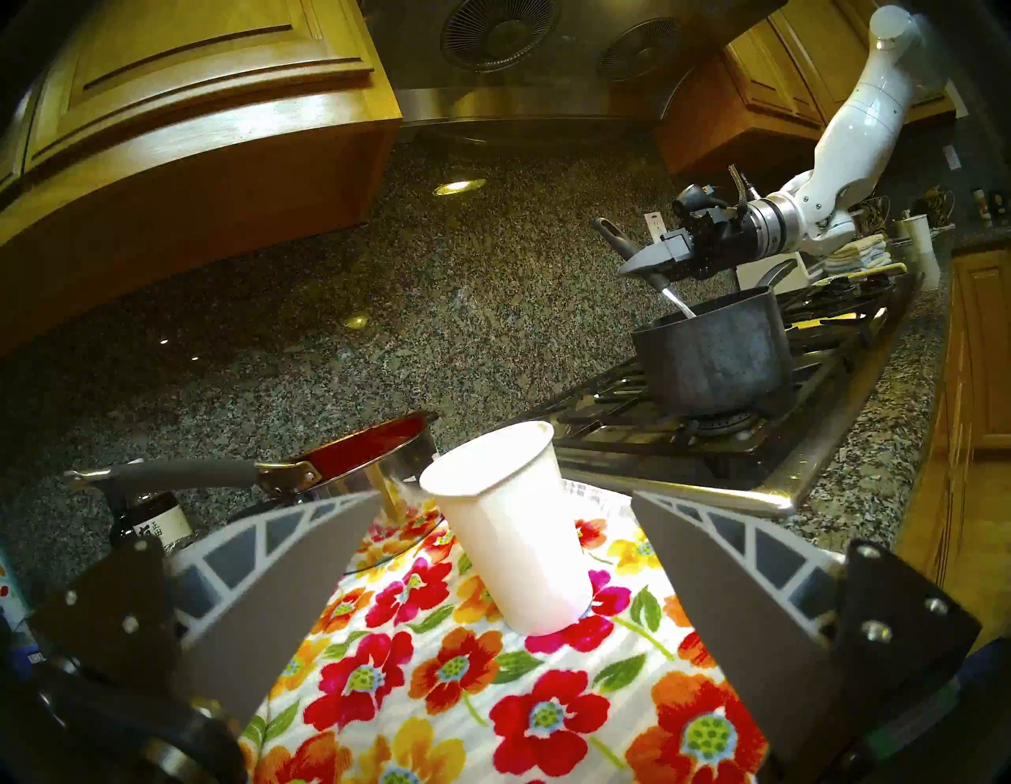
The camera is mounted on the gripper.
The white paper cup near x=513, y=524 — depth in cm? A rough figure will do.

19

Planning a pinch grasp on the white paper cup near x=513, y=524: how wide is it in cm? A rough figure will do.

7

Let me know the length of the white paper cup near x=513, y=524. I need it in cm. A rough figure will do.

13

